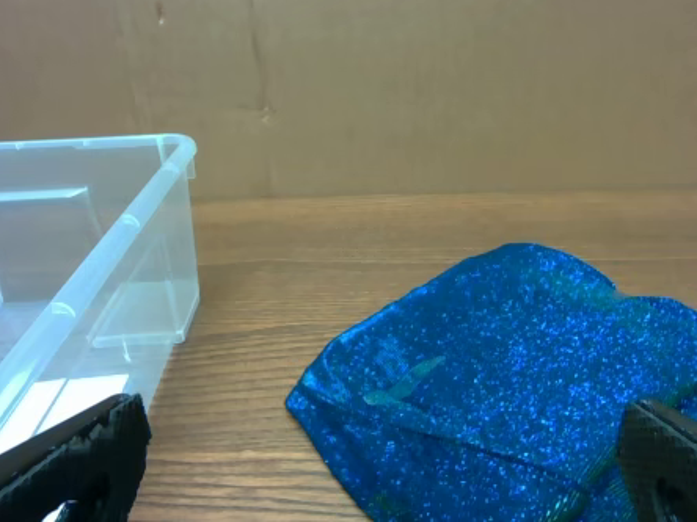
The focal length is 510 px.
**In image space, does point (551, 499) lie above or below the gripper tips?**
In the image, point (551, 499) is below the gripper tips.

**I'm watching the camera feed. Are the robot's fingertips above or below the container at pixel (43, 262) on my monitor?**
The robot's fingertips appear below the container at pixel (43, 262) in the 2D image.

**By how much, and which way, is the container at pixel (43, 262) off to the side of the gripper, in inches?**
Roughly 11.2 in to the left for the container at pixel (43, 262).

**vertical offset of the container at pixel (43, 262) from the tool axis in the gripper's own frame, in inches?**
The gripper's vertical error to the container at pixel (43, 262), expressed in its own frame, is 4.8 in down.

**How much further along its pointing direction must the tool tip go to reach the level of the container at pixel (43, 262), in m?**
About 0.300 m, forward only.

